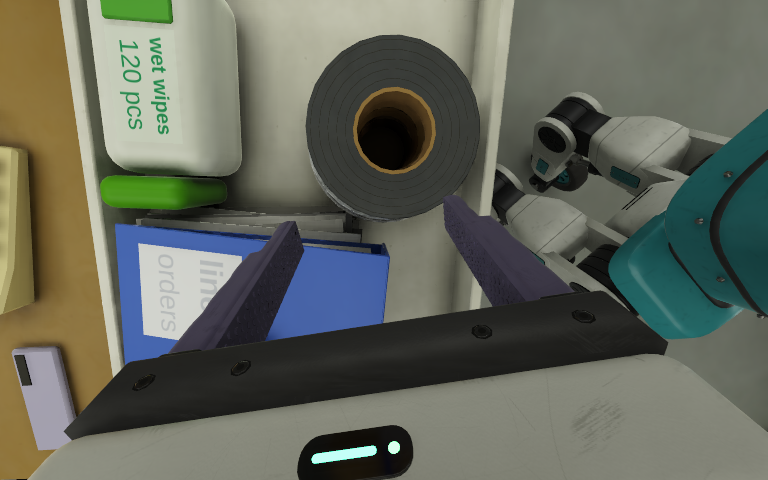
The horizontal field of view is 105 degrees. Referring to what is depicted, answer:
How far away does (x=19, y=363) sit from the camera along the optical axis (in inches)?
16.65

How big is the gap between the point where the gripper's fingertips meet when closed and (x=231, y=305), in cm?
11.0

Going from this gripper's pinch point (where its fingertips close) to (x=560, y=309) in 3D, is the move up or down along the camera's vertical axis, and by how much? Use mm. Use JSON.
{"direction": "down", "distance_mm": 28}

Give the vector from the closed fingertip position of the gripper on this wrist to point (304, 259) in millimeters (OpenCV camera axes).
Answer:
(-67, 29, 77)

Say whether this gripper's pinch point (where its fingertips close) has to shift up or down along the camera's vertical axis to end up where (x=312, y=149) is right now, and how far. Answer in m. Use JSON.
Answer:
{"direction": "up", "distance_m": 0.063}

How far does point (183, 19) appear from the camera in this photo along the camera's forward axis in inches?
10.77

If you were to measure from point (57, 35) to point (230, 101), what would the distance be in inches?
9.56

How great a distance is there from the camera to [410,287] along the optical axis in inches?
17.45

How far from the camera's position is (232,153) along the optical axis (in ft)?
1.134

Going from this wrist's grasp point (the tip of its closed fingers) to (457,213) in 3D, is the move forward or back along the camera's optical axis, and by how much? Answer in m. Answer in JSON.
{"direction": "back", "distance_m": 0.038}

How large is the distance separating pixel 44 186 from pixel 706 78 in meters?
1.963

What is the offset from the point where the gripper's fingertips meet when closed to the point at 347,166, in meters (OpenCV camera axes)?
(-0.022, -0.050, 0.039)

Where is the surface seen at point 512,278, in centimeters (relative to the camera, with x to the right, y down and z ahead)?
(4.6, 1.4, 10.7)

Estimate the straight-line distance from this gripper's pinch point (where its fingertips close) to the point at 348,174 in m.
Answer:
0.063

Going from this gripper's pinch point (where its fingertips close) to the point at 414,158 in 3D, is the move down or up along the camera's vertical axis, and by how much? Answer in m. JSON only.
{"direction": "up", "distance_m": 0.067}

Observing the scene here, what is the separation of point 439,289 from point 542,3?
122.5 centimetres

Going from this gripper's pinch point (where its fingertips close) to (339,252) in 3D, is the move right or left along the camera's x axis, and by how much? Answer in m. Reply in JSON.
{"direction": "left", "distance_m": 0.033}

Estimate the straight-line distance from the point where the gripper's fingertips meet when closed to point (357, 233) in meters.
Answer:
0.164

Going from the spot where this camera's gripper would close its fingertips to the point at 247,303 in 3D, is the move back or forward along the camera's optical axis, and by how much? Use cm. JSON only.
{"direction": "back", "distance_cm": 8.7}

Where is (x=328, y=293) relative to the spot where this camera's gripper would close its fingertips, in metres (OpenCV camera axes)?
(-0.045, 0.063, 0.080)
